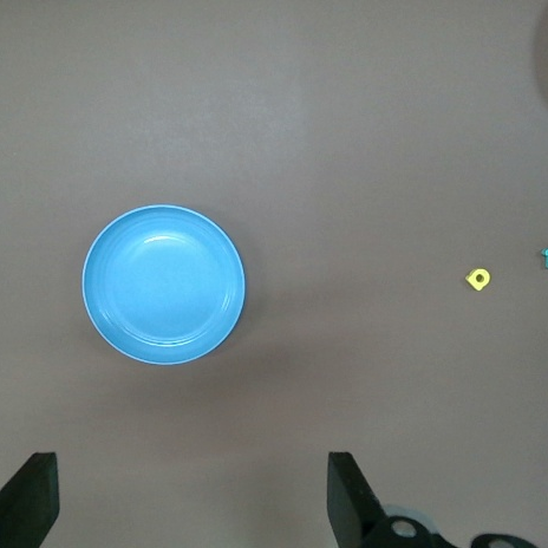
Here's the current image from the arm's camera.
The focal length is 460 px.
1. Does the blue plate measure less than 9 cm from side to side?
Nope.
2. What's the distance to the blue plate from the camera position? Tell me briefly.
Close to 57.4 cm.
